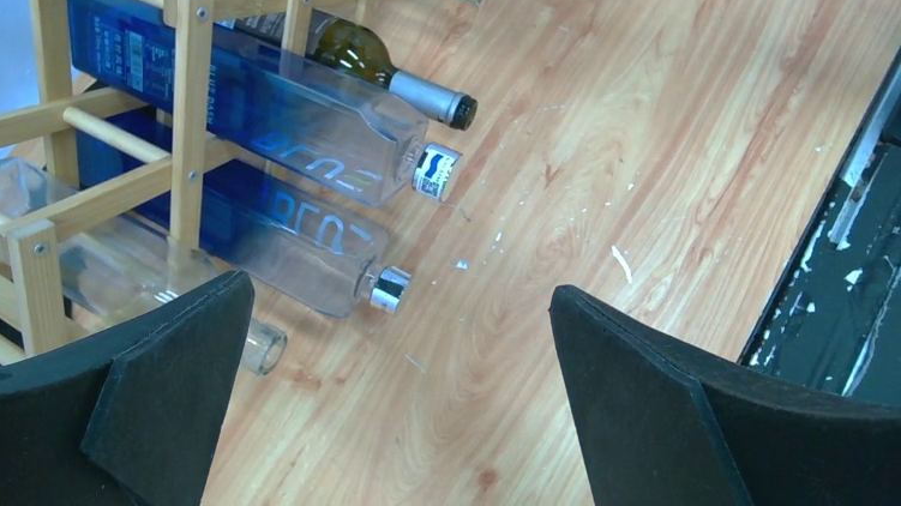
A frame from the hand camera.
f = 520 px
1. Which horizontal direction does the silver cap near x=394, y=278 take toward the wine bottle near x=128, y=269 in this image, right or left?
Left.
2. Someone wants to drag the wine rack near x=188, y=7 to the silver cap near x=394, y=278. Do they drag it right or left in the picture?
Right.
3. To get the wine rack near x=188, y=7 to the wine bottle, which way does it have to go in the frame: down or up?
Down.
